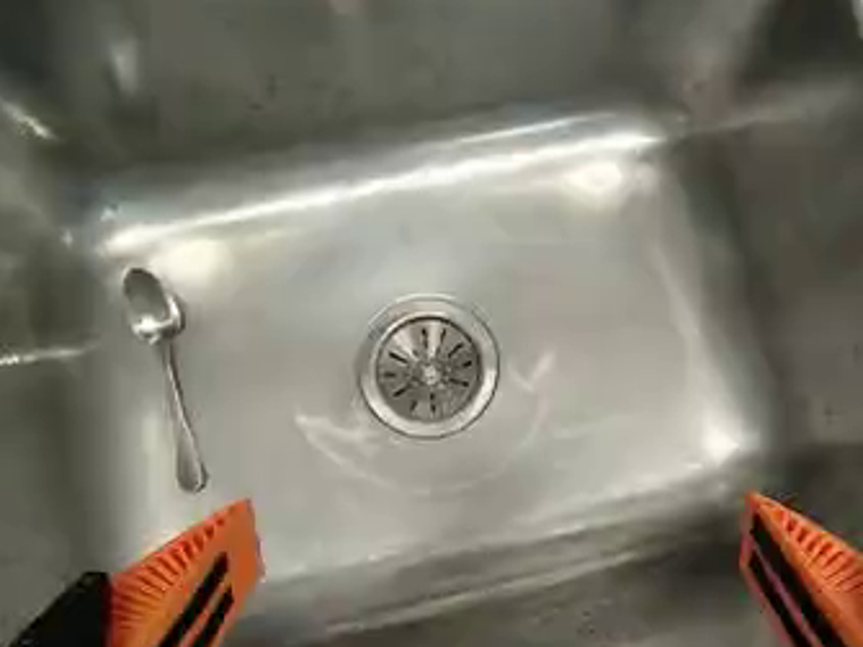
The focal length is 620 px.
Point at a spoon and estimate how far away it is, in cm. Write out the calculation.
Pixel: (153, 308)
Endpoints: (148, 271), (188, 491)
Size in pixels = sqrt((188 - 148)^2 + (491 - 271)^2) = 224 px
Real size: about 17.5 cm
Distance = focal length * real size / size in pixels = 620 * 17.5 / 224 = 48.4 cm
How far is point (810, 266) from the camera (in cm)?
41.1
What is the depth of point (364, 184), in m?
0.507
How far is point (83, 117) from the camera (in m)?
0.400
